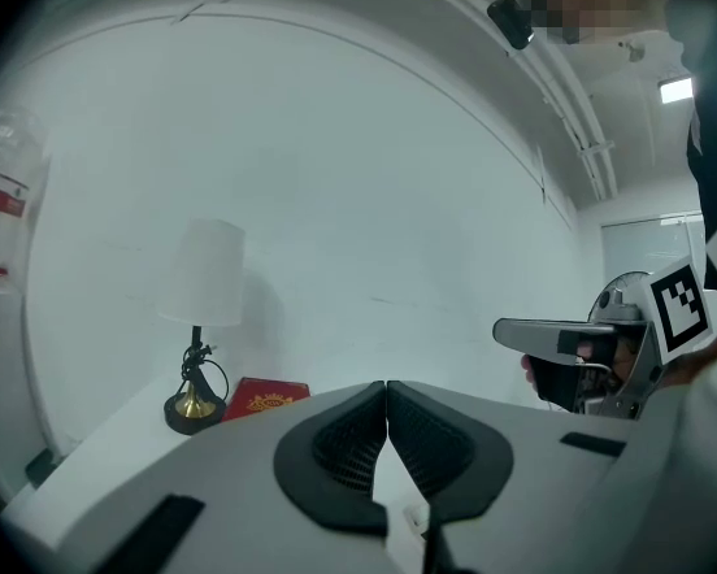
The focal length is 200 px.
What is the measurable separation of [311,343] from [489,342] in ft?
2.51

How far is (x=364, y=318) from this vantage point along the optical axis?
0.56 metres

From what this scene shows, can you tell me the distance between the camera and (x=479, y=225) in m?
0.75

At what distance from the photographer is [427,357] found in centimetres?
63.7

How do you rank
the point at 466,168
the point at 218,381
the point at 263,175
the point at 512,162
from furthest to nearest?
the point at 512,162, the point at 466,168, the point at 263,175, the point at 218,381

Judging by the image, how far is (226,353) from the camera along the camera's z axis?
435 mm

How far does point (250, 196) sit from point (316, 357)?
0.46m

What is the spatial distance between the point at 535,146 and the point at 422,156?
158.9 centimetres

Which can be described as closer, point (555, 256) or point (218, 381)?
point (218, 381)

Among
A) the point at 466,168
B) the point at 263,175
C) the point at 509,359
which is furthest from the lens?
the point at 509,359

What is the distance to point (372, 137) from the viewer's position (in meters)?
0.58

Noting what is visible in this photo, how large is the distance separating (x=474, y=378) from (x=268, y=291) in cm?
86.6

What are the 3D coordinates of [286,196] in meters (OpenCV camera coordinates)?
(-0.196, -0.241, 0.493)

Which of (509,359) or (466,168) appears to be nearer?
(466,168)

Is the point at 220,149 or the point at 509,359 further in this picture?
the point at 509,359

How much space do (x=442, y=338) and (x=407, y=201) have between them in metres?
0.50

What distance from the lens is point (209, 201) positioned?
0.42 m

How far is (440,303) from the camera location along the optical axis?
661 mm

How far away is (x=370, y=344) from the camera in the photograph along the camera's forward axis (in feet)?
1.86

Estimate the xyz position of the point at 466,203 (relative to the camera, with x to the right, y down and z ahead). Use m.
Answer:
(0.459, -0.365, 0.730)

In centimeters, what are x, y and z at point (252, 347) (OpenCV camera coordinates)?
(-26.8, 15.0, 45.9)

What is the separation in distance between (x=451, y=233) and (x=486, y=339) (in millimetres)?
500

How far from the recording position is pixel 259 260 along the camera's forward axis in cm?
47.0
